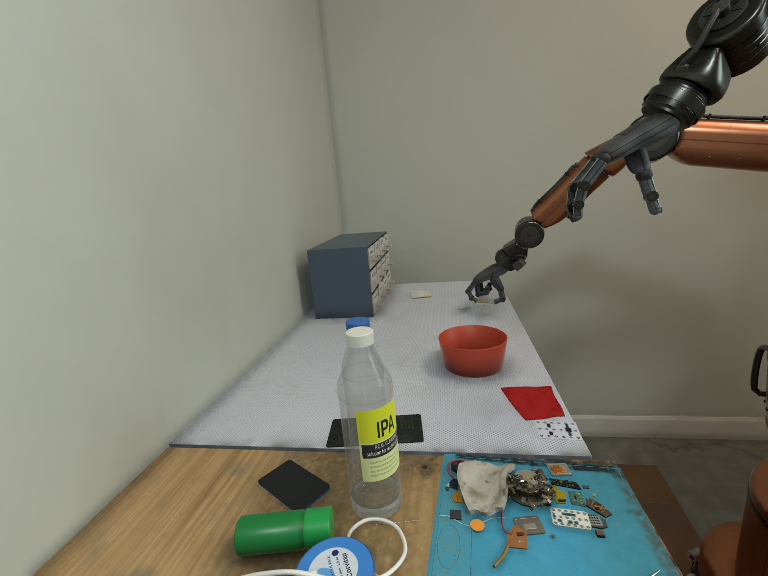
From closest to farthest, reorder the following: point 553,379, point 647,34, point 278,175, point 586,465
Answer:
point 586,465 < point 278,175 < point 647,34 < point 553,379

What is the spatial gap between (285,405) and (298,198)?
2.274 ft

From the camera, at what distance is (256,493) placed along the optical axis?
0.495 metres

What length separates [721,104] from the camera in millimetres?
1342

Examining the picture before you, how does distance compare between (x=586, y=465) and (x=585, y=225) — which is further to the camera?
(x=585, y=225)

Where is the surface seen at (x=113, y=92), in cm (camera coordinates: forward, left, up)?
(53.7, 37.1, 26.8)

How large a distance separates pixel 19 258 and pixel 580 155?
1.587m

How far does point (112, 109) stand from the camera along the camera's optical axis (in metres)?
0.534

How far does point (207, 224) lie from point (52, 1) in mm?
355

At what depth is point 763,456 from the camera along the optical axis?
151.1cm

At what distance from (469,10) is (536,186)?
2.187 feet

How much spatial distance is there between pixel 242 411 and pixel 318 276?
50.8 cm

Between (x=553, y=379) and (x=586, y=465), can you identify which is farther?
(x=553, y=379)

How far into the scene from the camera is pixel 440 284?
1.433m

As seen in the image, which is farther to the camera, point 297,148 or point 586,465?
point 297,148

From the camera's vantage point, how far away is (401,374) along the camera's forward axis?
76.8 cm

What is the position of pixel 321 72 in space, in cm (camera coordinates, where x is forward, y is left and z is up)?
(146.2, 23.3, 80.4)

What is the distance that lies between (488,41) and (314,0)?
2.116 feet

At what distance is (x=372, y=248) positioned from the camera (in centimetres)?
113.9

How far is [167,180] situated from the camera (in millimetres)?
634

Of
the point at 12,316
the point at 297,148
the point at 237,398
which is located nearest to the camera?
the point at 12,316

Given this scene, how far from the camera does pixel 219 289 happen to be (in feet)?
2.502

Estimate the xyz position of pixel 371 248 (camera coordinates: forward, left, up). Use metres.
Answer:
(1.125, 0.036, 0.113)
